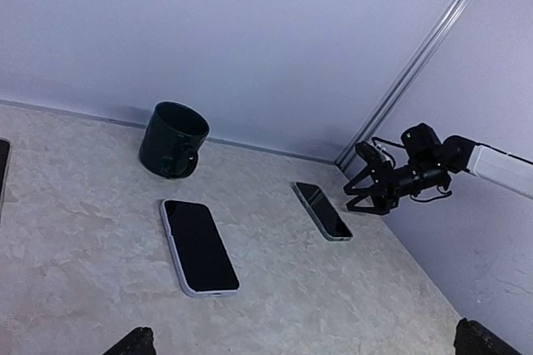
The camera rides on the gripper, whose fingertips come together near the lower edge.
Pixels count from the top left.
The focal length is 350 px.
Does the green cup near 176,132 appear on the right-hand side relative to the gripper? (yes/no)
No.

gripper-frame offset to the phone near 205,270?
11.3 cm left, 19.0 cm down, 24.4 cm forward.

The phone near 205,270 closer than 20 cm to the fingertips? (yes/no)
No.

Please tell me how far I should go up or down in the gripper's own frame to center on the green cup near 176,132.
6.5 cm down.

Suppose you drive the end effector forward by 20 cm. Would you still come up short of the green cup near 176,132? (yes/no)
Yes.

